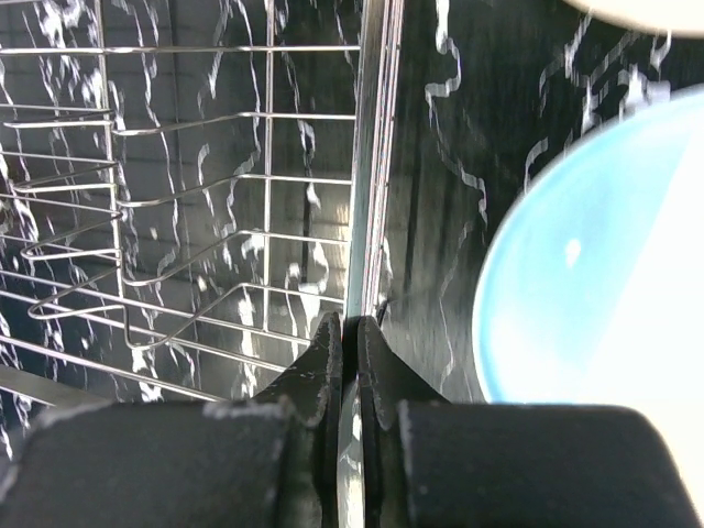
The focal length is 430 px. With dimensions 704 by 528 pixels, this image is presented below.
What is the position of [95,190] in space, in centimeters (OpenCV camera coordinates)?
(-18.5, -5.5, 30.3)

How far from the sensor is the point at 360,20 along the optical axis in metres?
0.21

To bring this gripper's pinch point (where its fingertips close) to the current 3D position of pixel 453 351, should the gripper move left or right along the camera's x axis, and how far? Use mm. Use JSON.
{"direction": "right", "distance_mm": 55}

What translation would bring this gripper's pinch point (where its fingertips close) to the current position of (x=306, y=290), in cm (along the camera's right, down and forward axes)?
(-2.8, -0.6, 11.0)

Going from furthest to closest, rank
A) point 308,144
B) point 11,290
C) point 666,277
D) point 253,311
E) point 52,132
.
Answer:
point 11,290 > point 52,132 > point 253,311 > point 308,144 > point 666,277

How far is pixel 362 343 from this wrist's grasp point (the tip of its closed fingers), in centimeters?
3.7

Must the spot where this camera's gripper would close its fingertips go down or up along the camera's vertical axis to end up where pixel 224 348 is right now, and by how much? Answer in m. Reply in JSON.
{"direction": "down", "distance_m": 0.035}

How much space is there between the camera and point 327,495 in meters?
0.06

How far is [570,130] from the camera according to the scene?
19.3 centimetres

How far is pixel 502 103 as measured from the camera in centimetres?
20.1

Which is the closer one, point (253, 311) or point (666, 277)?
point (666, 277)

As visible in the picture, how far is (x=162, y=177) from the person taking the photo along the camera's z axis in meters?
0.28

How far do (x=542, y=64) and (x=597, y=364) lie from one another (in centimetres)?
14.2

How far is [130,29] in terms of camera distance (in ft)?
0.86

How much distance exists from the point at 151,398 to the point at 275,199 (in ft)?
0.64

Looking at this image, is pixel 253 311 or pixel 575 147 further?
pixel 253 311

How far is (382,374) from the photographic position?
91mm

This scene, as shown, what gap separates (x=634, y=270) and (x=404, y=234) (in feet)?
0.35

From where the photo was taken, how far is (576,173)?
18.8cm

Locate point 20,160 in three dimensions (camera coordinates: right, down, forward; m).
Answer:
(-0.254, -0.082, 0.322)

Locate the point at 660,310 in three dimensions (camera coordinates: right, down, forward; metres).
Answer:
(0.136, 0.019, 0.191)

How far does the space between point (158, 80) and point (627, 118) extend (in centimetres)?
25.7

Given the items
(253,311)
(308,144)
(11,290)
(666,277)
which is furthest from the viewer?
(11,290)

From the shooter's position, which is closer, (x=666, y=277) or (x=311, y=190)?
(x=666, y=277)

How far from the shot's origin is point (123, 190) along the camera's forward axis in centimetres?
29.3

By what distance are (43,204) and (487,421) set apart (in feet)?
1.27

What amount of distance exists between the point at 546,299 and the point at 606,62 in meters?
0.11
